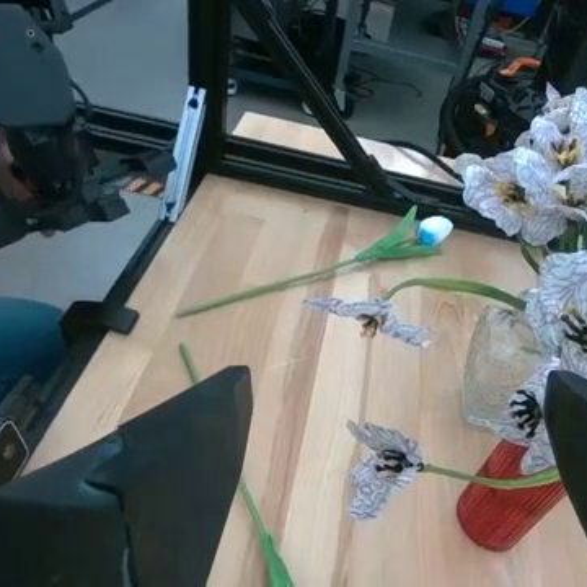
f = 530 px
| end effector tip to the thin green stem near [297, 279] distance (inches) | 17 |
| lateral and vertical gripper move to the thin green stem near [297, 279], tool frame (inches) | 3 to the left; 5 down |
